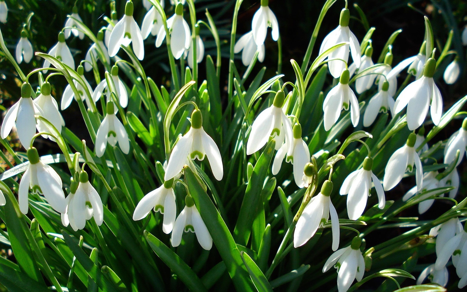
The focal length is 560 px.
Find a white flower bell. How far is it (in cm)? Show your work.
Position in the image: (421, 99)
Edges: (411, 130), (433, 59)
Apparent size = sqrt((433 - 411)^2 + (130 - 59)^2) = 74 px
Real size: about 2.9 cm
Depth = focal length * real size / apparent size = 560 * 2.9 / 74 = 21.9 cm
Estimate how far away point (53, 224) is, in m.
0.260
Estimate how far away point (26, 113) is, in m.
0.205
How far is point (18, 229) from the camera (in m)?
0.221
